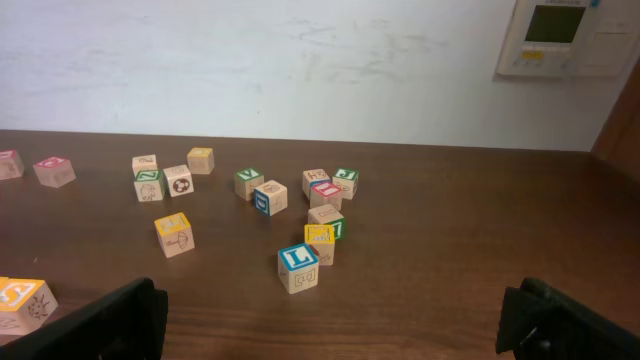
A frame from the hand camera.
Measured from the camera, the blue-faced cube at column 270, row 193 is 39.9 cm away.
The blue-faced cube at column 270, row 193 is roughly 4.4 cm across.
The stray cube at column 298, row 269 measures 3.8 cm across.
